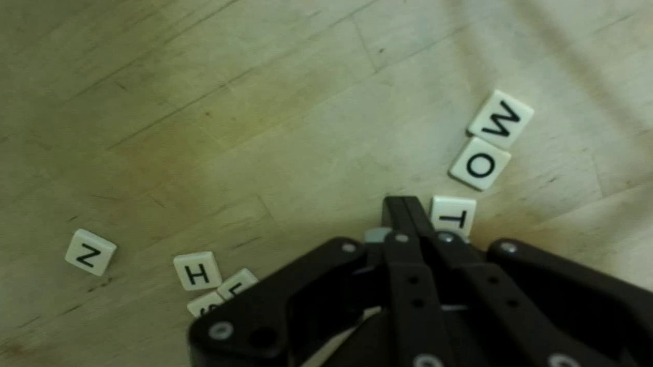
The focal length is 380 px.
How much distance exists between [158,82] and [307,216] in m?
0.083

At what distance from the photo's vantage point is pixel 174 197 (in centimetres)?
17.2

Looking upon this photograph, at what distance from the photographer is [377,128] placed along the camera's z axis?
0.511ft

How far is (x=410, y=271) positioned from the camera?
10.1 centimetres

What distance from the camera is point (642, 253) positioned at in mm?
174

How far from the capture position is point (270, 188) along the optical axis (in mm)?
168

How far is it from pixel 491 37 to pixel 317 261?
10.4 cm

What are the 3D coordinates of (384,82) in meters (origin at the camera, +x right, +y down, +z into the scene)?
(0.023, -0.040, 0.149)

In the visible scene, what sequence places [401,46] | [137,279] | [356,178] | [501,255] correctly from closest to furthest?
[501,255]
[401,46]
[356,178]
[137,279]

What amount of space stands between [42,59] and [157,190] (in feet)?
0.216

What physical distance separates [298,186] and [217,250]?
0.053 m

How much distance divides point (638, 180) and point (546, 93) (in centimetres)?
5.9

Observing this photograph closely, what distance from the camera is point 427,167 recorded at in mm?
162

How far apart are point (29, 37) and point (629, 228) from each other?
0.860 ft

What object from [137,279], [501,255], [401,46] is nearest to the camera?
[501,255]

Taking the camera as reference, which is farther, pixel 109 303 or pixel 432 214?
pixel 109 303

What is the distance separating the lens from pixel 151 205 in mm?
174

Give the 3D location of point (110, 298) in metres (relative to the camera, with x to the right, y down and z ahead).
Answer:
(-0.110, 0.059, 0.196)

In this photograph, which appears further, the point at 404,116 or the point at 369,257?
the point at 404,116

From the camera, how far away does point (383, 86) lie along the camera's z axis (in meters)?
0.149

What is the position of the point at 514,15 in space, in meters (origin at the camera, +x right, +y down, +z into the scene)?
(0.068, -0.061, 0.138)

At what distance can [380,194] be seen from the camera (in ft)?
0.550

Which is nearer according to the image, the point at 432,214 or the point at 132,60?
the point at 132,60
